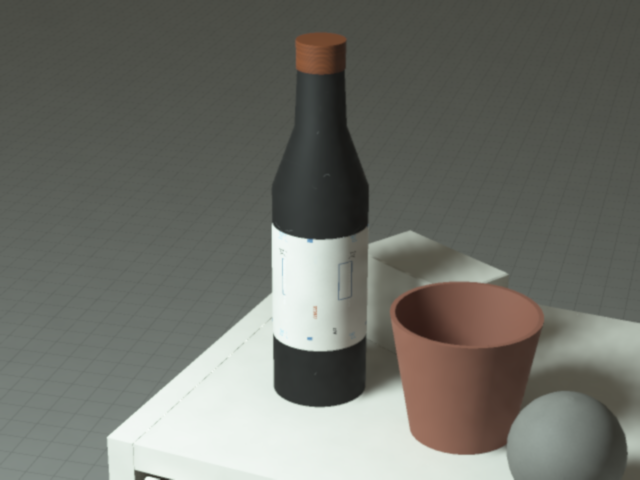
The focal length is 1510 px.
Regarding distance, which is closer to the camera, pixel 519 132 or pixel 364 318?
pixel 364 318

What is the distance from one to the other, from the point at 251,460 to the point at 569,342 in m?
0.26

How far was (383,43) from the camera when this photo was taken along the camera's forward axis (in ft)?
9.31

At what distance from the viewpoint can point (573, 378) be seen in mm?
992

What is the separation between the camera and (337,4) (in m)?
3.11

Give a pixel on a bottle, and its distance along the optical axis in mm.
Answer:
(320, 239), 910 mm

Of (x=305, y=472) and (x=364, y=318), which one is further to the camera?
(x=364, y=318)

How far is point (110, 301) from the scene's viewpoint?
1790 mm

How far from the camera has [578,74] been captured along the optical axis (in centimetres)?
265.6

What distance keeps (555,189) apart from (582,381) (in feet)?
3.84

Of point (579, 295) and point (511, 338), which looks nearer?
point (511, 338)

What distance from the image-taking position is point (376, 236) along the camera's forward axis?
1.98 meters

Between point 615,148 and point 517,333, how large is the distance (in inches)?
56.02

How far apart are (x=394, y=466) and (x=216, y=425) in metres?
0.12

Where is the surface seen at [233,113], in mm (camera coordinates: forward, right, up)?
(2447, -140, 205)

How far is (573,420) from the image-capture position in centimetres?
81.6

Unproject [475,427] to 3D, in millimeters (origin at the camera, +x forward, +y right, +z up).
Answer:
(891, 92, -111)

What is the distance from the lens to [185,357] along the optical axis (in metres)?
1.66
